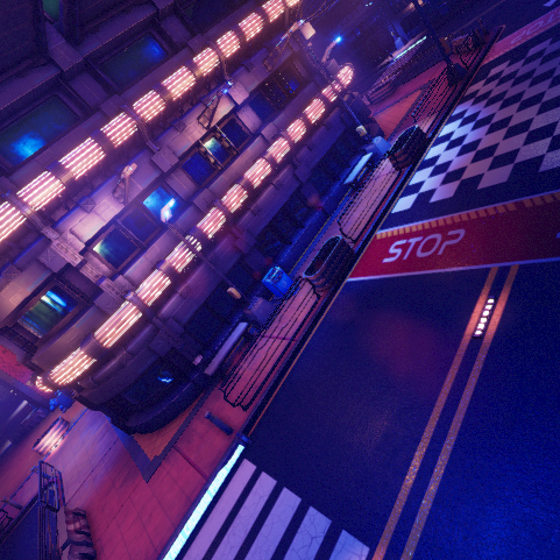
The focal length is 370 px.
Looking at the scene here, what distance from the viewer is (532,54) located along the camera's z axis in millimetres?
16829

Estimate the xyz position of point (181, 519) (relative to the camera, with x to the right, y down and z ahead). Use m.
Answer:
(-2.74, 6.64, 10.54)

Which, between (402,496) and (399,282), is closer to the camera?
(402,496)

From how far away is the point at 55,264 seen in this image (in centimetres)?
1252

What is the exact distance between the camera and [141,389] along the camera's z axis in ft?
50.5

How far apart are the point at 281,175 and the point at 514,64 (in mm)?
12313

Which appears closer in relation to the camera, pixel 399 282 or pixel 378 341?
pixel 378 341

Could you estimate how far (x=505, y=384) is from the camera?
23.2ft

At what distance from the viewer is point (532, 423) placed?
6301mm

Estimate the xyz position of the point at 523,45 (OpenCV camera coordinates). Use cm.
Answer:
(1224, -1178, 1829)

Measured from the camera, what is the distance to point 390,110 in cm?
2627

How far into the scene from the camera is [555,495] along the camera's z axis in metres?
5.45

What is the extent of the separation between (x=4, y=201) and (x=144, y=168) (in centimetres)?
477

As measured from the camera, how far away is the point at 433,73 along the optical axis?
995 inches

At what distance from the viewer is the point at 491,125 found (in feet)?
48.2

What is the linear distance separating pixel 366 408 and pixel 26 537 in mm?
18354

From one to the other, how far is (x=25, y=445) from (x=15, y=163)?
1044 inches

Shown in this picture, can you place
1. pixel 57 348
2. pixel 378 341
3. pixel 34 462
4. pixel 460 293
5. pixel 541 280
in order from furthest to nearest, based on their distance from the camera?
pixel 34 462 > pixel 57 348 > pixel 378 341 > pixel 460 293 > pixel 541 280

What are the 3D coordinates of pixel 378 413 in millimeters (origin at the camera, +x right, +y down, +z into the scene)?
(2287, 3073, 8639)

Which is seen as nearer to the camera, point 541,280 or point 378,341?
point 541,280

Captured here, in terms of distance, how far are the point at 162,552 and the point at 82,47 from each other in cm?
1670

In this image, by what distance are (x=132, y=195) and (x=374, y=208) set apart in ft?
32.8

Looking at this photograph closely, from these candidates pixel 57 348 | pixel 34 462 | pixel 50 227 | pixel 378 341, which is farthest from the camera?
pixel 34 462
